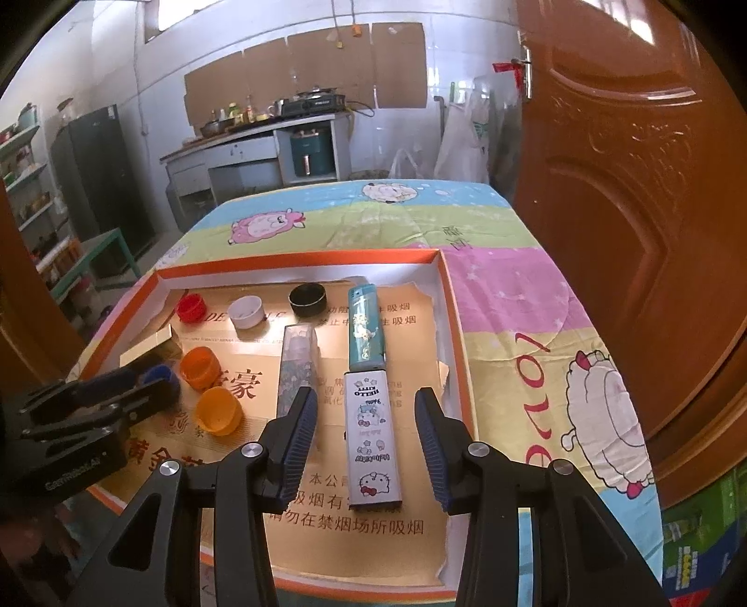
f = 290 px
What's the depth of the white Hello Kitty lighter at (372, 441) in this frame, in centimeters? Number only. 13.6
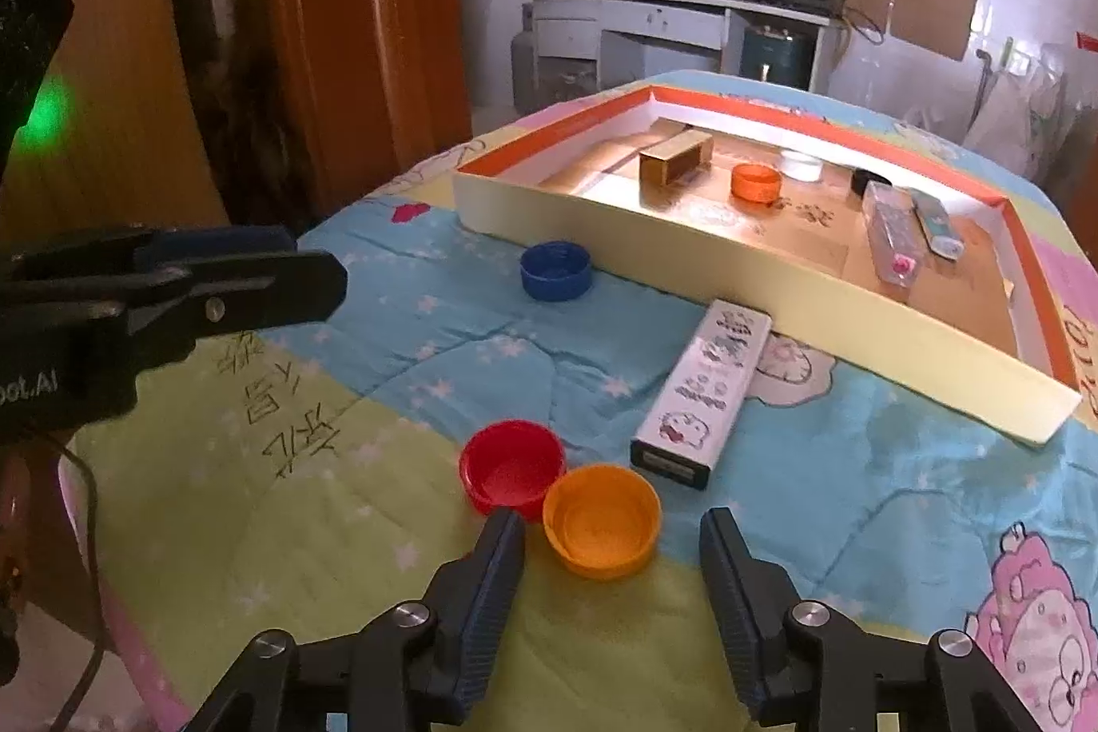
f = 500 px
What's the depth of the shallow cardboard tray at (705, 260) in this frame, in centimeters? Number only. 18.4
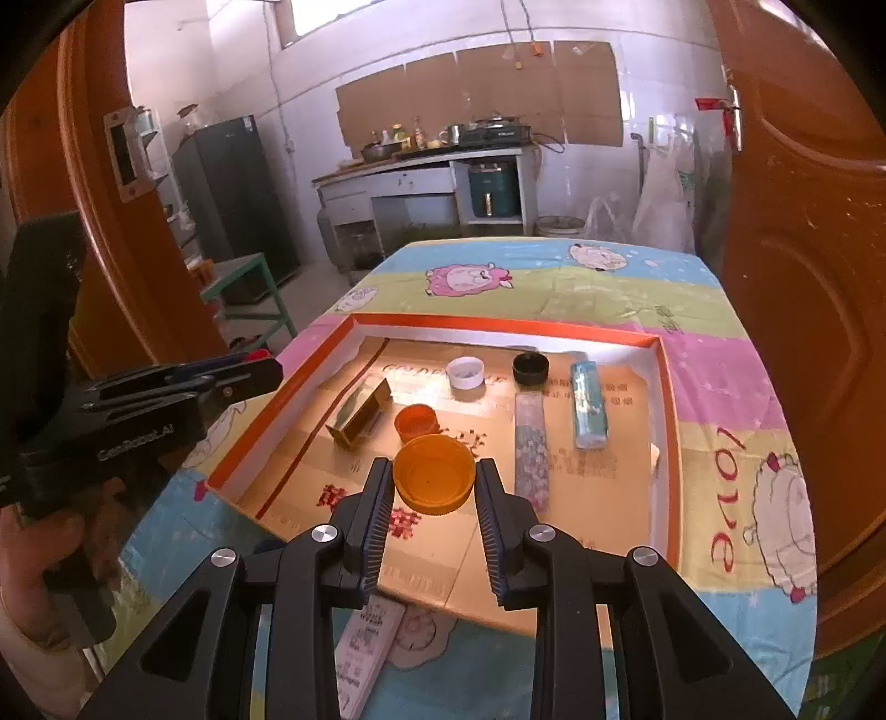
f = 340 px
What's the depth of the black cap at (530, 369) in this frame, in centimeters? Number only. 27.6
